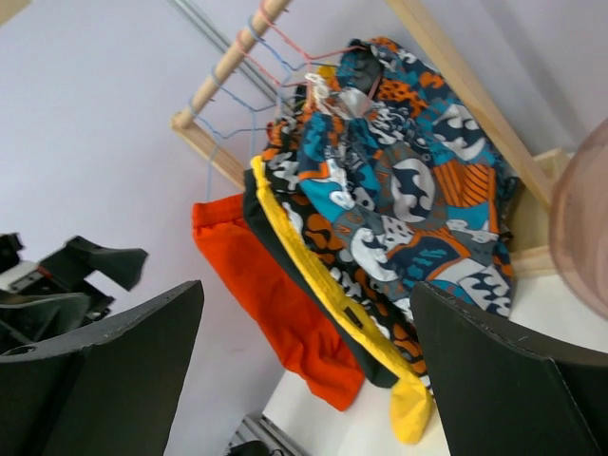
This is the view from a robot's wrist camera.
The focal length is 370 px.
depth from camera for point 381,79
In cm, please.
approximately 58.9 cm
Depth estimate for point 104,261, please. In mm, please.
approximately 445 mm
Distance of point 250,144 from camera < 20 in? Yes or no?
no
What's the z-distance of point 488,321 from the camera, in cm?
approximately 9.9 cm
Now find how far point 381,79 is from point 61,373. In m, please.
approximately 0.597 m
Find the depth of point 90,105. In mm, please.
approximately 778 mm
